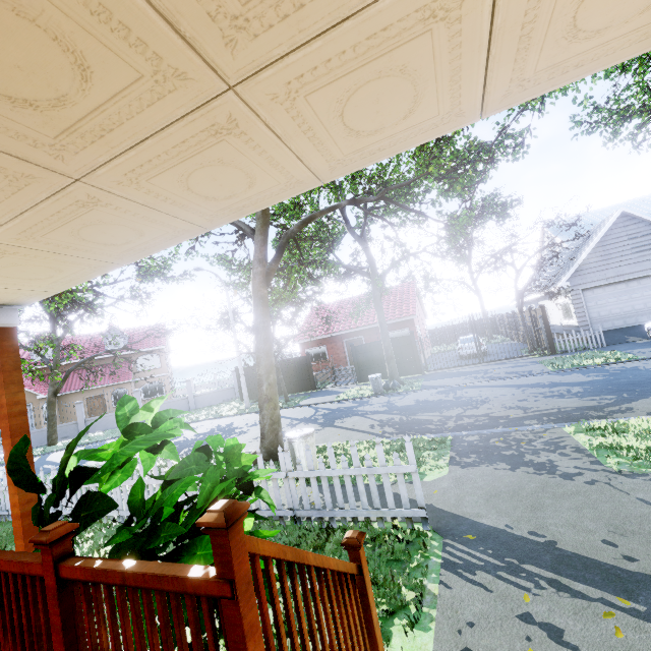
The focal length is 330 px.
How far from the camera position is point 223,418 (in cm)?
1886

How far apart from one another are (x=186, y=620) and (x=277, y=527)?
251cm

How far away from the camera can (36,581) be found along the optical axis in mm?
1655

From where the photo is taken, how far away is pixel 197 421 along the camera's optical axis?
19781mm

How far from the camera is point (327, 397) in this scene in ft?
60.4

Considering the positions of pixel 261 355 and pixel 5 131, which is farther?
pixel 261 355

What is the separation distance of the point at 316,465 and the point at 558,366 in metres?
12.1

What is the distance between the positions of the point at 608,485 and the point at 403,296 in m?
23.5

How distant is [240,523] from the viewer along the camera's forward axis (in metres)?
1.26

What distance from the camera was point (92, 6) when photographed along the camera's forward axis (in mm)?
954

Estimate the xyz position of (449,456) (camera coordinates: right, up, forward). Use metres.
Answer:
(2.53, -2.67, 6.65)

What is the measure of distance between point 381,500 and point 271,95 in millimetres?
5565

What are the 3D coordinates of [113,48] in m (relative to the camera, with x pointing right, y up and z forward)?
(-0.70, 0.92, 1.08)

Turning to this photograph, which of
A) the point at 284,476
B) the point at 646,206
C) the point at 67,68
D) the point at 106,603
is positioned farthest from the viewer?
the point at 646,206

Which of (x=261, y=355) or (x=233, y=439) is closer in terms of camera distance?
(x=233, y=439)

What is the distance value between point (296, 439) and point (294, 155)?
19.8 ft

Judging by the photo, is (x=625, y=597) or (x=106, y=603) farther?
(x=625, y=597)

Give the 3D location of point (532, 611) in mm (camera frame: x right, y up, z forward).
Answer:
(1739, -2405, 2734)

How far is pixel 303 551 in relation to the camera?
1.62m

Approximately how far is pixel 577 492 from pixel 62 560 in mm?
5599

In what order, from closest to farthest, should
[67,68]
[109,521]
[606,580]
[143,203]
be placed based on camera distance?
[67,68] → [143,203] → [606,580] → [109,521]

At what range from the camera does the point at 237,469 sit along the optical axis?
3.06 metres

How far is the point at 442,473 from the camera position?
5.86m
